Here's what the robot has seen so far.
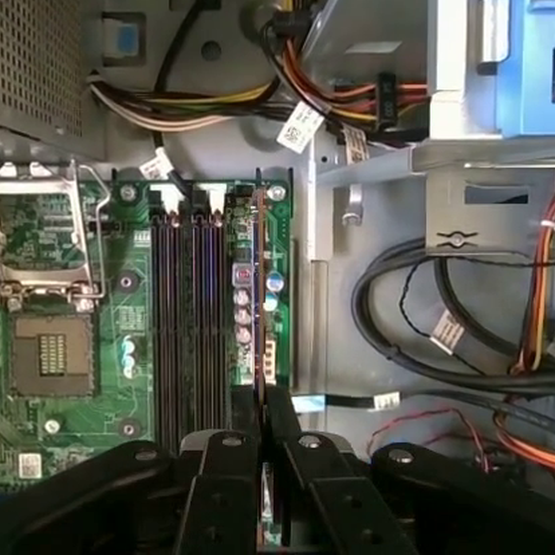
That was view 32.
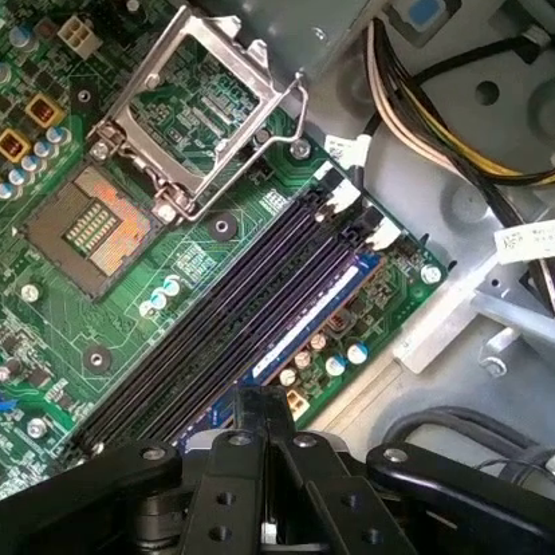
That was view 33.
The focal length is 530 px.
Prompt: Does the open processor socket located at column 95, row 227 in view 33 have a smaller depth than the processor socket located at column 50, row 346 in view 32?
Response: yep

